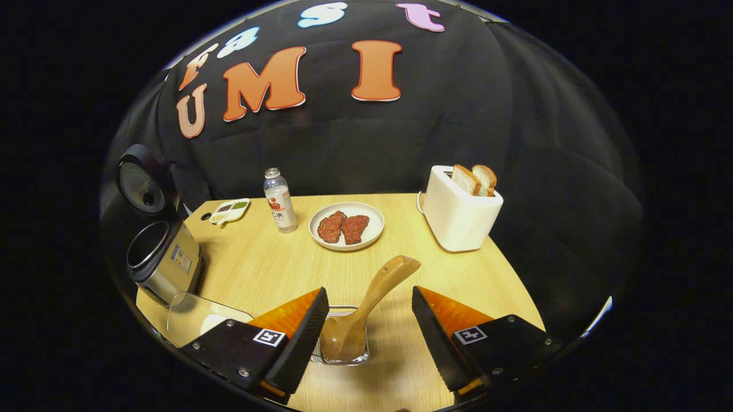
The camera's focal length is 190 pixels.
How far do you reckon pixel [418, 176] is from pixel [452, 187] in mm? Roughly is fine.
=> ~316 millimeters.
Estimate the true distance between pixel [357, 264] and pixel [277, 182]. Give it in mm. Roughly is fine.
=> ~292 millimeters.
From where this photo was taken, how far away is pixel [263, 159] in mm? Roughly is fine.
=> ~597 millimeters.
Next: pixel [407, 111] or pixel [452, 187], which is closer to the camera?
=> Pixel [452, 187].
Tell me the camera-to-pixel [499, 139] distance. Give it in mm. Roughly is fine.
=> ~543 millimeters.
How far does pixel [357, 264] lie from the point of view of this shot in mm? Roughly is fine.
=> ~387 millimeters.
